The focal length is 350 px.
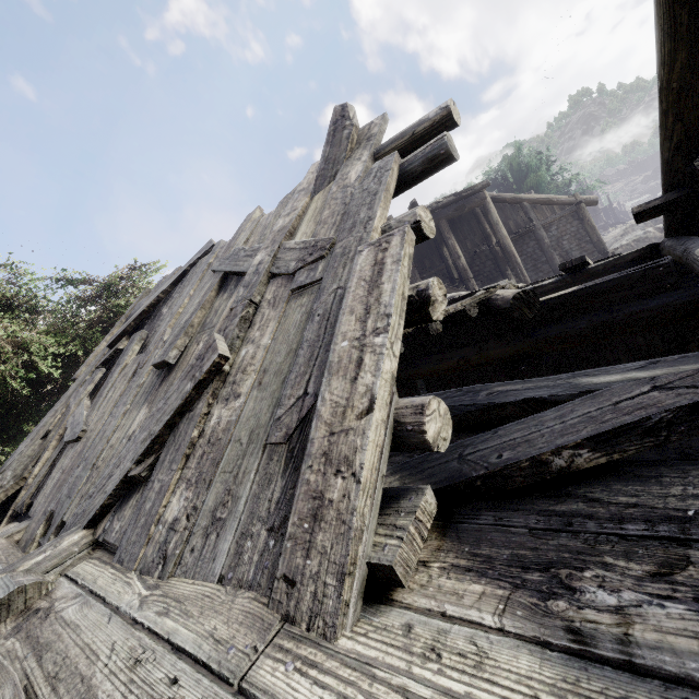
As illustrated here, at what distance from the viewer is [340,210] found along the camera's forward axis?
3.09 metres

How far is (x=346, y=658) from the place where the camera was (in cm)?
104

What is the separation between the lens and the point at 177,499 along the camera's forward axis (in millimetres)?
2180

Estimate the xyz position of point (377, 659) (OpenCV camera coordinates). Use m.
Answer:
(0.08, 0.89, 1.00)

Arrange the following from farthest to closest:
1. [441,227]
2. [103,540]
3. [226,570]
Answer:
1. [441,227]
2. [103,540]
3. [226,570]

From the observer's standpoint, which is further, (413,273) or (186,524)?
(413,273)

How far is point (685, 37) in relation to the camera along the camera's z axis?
10.8 ft

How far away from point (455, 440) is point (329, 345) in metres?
0.96

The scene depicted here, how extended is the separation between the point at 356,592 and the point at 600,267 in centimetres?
784

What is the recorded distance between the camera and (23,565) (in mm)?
2436

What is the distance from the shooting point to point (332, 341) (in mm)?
1905

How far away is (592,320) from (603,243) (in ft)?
55.4

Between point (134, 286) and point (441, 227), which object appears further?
point (441, 227)

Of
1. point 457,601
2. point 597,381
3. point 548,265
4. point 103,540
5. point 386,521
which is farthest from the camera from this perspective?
point 548,265

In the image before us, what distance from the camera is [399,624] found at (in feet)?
3.56

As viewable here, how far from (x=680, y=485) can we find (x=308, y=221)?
3.32 m

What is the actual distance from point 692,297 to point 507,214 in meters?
16.1

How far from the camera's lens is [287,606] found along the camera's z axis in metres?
1.29

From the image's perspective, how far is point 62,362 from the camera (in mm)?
10961

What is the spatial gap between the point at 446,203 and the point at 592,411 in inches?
663

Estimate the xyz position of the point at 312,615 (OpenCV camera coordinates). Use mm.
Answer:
(-125, 912, 1198)

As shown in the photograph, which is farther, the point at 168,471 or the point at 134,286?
the point at 134,286

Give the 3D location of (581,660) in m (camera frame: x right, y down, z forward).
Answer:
(0.54, 0.73, 0.82)
